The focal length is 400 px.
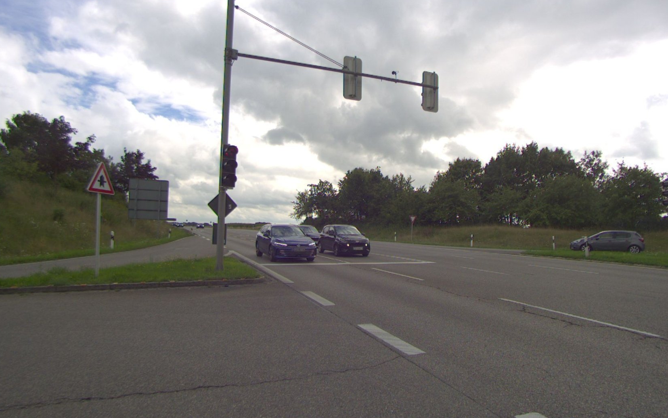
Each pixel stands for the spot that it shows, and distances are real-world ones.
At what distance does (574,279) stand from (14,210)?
27.0 metres

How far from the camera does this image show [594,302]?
25.9 ft

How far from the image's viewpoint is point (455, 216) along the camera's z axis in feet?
199

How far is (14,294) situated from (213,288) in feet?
12.3

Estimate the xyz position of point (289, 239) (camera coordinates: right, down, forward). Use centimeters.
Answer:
(-177, 116, 1559)

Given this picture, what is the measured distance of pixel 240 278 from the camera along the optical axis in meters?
9.79

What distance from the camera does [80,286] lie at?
860 cm

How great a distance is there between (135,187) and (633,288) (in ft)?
134

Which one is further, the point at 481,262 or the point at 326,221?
the point at 326,221

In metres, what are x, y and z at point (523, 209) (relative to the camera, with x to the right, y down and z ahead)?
(22.49, 0.09, 47.72)

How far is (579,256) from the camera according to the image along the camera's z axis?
19348 mm

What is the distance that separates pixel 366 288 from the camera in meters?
9.12

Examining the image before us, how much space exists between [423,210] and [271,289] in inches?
1759

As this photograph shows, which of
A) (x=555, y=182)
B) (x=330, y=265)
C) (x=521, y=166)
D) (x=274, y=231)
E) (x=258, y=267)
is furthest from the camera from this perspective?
(x=521, y=166)

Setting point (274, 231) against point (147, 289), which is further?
point (274, 231)

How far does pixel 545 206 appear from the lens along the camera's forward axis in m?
43.1

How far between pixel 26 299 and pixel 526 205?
49.6 m

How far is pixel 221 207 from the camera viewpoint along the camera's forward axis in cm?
1105

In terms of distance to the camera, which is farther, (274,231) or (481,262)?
(274,231)

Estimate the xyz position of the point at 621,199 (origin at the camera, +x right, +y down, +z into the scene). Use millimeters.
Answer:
(25599, -812, 35914)

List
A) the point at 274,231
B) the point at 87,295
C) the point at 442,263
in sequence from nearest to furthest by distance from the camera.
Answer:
the point at 87,295
the point at 442,263
the point at 274,231

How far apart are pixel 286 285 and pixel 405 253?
1160cm

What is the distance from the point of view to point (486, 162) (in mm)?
62208
